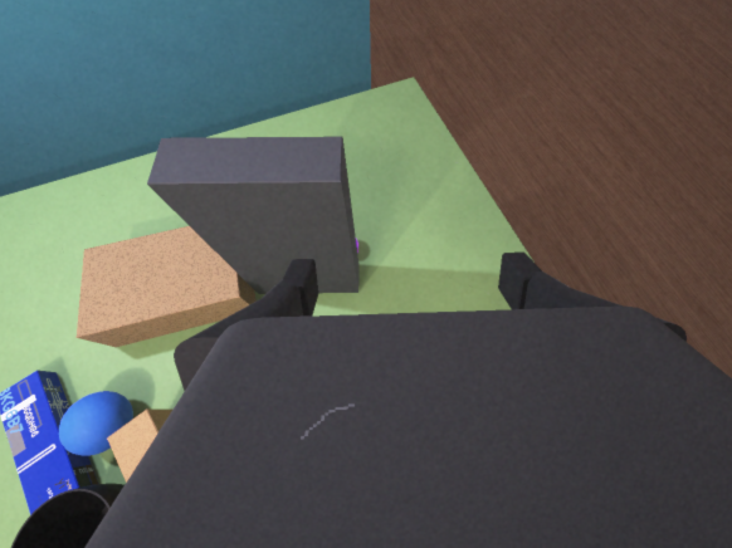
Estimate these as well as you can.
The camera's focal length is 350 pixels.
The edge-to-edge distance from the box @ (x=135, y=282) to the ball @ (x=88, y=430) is 52 mm.
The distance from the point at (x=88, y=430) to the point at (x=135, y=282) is 141 mm.
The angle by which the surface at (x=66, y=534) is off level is 78°.
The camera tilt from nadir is 21°.
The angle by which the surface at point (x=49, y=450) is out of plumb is 90°.
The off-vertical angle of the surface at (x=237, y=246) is 0°.
